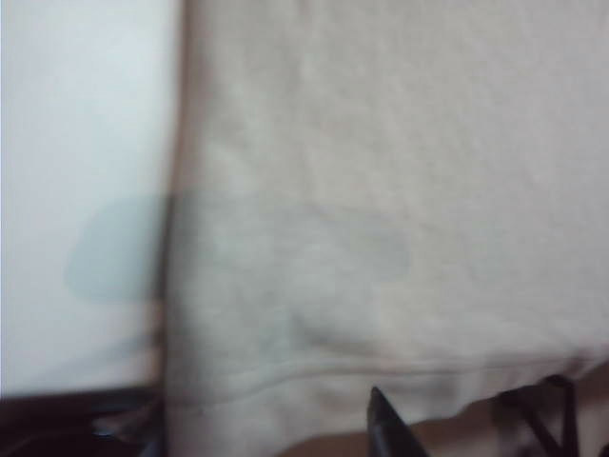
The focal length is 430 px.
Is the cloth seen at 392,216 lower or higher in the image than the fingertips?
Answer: Higher
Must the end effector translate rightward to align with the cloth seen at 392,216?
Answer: Yep
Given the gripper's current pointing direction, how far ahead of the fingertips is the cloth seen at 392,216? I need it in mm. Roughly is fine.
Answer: 73 mm
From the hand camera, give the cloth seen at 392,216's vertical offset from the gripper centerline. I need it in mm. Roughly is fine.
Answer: Up 8 mm
